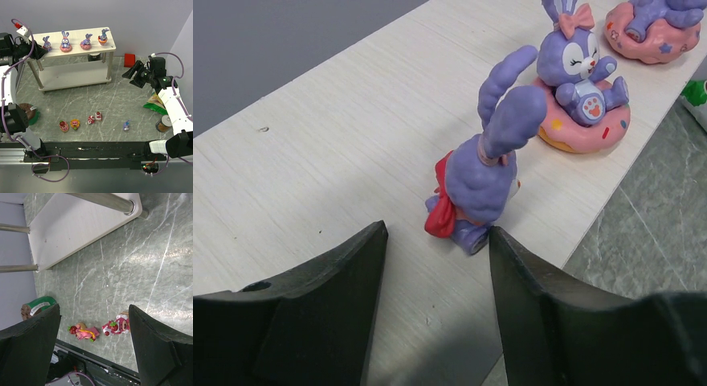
Tell me whether the red-bow bunny at [484, 174] is left or right of the end effector. -> right
